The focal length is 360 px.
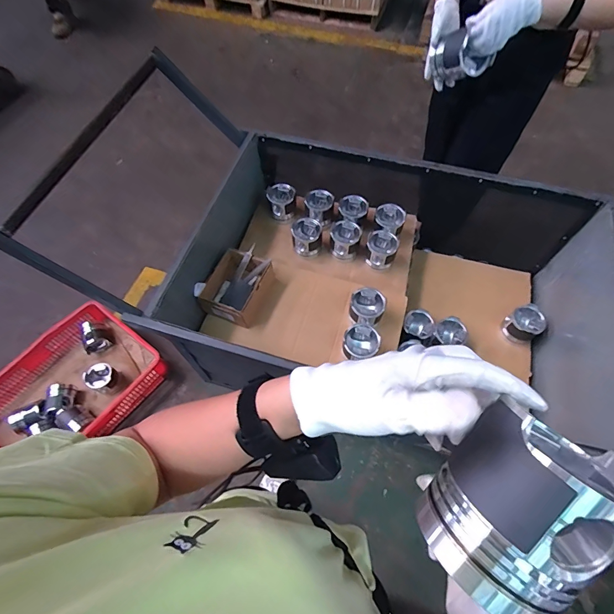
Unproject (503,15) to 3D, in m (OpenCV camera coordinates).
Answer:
(0.420, -0.623, 0.775)

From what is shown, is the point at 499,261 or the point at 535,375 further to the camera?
the point at 499,261

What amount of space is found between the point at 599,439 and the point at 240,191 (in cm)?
113.5

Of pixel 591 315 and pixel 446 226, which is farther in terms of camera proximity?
pixel 446 226

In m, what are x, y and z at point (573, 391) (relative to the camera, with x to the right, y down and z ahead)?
(0.676, 0.214, 0.920)

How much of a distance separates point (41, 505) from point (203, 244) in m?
0.896

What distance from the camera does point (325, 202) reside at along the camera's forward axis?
1.268 metres

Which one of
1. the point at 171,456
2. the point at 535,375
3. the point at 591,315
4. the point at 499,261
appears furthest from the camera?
the point at 499,261

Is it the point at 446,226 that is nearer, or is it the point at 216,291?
the point at 216,291

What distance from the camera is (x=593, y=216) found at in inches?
41.13

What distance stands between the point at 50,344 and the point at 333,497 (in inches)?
48.29

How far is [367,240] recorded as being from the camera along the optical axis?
3.758 feet

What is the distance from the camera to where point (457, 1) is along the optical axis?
885 millimetres

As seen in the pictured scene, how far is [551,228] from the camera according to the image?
3.879 ft

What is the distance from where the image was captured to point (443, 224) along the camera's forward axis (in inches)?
61.45

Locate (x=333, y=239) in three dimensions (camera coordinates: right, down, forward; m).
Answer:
(0.088, -0.222, 1.188)

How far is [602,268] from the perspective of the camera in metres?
0.952

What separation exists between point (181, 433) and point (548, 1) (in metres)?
1.070

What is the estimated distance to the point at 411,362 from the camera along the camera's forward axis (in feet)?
0.811

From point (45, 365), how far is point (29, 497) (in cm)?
154.5

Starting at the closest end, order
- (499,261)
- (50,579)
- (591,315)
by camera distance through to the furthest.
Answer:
(50,579) → (591,315) → (499,261)

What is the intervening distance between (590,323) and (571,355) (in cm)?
9.9

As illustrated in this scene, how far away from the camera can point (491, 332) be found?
1.232 meters
